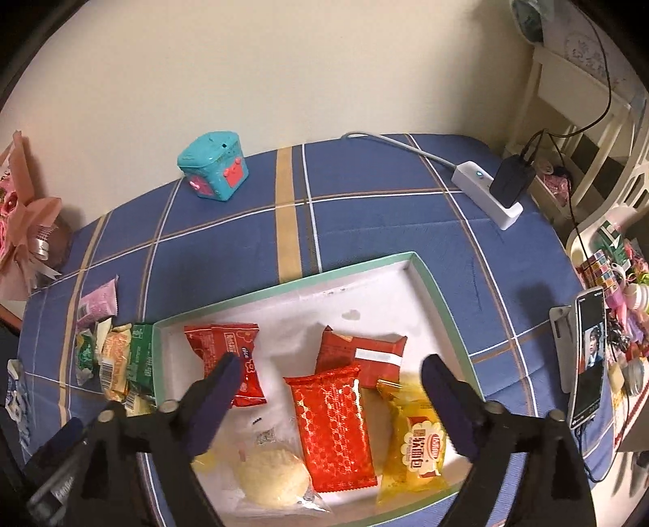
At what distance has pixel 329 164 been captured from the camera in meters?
0.354

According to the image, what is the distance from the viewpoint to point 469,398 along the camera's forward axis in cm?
6.8

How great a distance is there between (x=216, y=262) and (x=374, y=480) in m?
0.289

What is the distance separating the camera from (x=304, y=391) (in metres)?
0.181

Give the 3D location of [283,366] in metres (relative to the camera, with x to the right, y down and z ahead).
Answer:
(-0.042, 0.076, 0.225)

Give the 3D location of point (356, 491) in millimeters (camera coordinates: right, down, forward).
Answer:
(25, 185, 166)

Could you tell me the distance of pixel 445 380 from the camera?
7.8 centimetres

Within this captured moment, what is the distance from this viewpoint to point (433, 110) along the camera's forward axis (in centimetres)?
35.2

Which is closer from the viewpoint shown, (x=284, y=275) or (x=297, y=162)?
(x=284, y=275)

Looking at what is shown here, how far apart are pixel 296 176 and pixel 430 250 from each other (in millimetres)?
219

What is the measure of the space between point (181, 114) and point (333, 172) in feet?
0.917

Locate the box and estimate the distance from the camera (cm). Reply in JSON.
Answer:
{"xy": [440, 304], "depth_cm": 21.8}

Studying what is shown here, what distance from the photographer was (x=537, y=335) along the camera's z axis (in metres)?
0.216

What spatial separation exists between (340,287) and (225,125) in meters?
0.333

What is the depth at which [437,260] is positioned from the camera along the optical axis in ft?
0.877

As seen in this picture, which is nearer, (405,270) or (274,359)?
(274,359)

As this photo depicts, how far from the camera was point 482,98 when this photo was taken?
12.54 inches

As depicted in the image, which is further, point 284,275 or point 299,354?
point 284,275
